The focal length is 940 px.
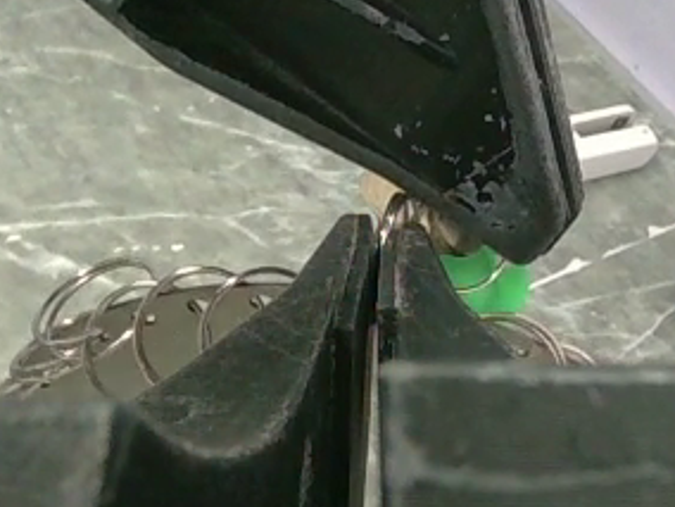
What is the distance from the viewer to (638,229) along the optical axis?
597mm

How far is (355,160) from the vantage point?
157 millimetres

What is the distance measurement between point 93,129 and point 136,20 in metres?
0.43

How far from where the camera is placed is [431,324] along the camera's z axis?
0.10m

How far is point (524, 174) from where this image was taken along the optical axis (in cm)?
14.9

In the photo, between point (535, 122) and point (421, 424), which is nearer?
point (421, 424)

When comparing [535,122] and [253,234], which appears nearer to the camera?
[535,122]

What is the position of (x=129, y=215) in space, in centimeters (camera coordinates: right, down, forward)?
(-11.3, -2.2, 52.4)

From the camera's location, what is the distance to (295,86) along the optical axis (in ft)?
0.51

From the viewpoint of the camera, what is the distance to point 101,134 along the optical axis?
55.7cm

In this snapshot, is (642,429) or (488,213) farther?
(488,213)

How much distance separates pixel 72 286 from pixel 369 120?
14.28 inches

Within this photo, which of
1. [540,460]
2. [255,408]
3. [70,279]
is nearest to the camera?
[540,460]

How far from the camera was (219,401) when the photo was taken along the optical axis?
0.08 meters

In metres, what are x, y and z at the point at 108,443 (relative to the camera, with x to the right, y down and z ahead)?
(-0.008, 0.007, 0.035)

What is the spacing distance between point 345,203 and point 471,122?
0.41m

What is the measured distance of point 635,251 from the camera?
584 mm

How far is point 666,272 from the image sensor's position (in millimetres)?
578

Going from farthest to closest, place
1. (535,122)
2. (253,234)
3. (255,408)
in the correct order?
1. (253,234)
2. (535,122)
3. (255,408)

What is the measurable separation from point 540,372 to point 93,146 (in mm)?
541

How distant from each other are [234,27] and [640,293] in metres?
0.46

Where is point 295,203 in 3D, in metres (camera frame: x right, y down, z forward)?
(-0.024, -0.030, 0.553)

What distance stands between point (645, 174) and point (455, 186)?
520 mm
